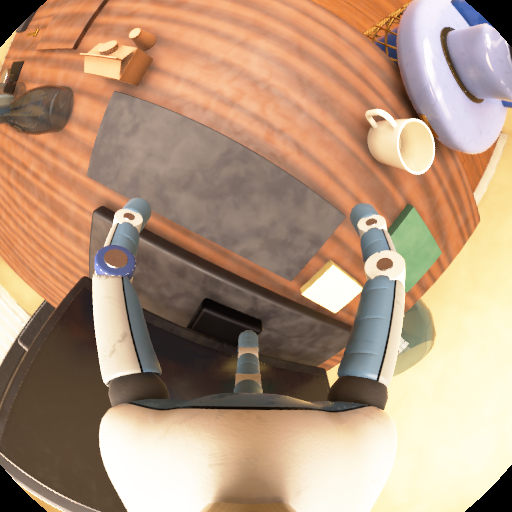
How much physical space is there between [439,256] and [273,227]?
529 mm

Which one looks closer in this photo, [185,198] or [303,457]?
[303,457]

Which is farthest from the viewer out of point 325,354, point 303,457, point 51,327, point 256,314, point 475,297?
point 475,297

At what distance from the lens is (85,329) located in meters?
0.249

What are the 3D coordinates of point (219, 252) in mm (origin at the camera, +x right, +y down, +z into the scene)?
(-75, -7, 402)

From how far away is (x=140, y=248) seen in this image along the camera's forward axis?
0.348m

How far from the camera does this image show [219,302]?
423 mm

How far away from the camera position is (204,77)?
22.5 cm

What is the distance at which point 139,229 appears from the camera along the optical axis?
92mm

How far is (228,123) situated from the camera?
27.3 centimetres

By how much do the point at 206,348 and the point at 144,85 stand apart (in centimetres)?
53.3

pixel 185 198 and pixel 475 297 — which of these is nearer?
pixel 185 198

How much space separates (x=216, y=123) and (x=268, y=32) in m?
0.200

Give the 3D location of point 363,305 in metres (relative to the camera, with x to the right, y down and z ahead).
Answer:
(0.038, 0.017, 0.061)

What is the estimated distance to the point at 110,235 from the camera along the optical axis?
0.243ft

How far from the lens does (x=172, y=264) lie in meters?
0.368

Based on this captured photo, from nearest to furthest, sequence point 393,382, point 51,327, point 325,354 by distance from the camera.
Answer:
1. point 51,327
2. point 325,354
3. point 393,382

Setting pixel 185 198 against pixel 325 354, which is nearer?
pixel 185 198

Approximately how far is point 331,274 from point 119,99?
0.549 metres

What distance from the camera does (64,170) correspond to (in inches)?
10.88

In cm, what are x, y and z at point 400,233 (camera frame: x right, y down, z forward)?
(31.8, -4.9, 35.6)

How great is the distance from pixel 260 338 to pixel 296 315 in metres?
0.124

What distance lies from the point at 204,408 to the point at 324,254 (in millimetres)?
415
